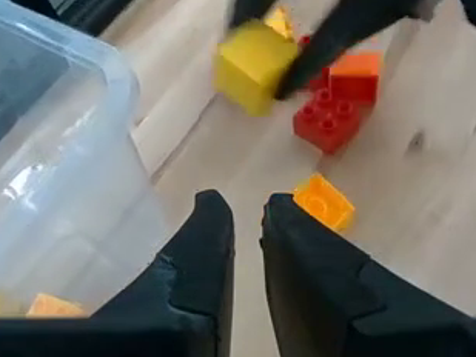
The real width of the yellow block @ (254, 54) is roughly 1.3 inches.
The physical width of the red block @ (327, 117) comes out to 1.4 inches.
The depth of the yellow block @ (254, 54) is 9.2 inches.
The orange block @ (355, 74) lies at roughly 12.7 inches from the camera.
